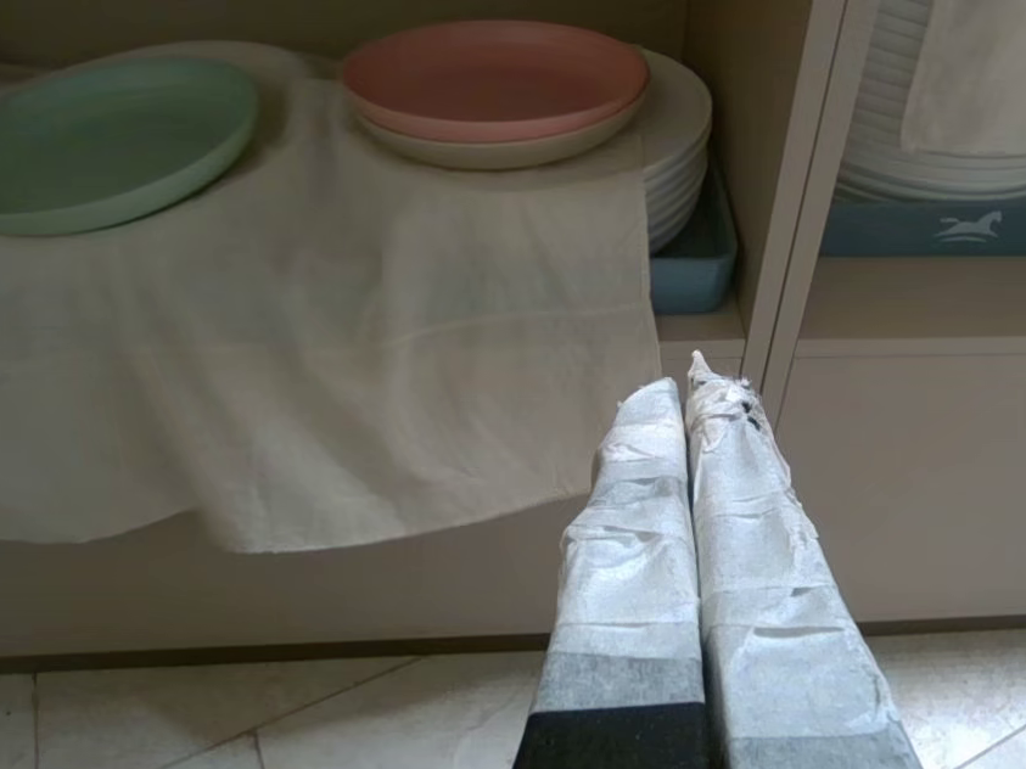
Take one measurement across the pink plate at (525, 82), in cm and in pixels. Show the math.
Actual span ~ 18.6 cm
Edges: (343, 82), (646, 82)
Span in pixels = 646 - 343 = 303 px
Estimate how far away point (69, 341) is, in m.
0.447
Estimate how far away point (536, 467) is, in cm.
51.2
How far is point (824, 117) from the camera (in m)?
0.375
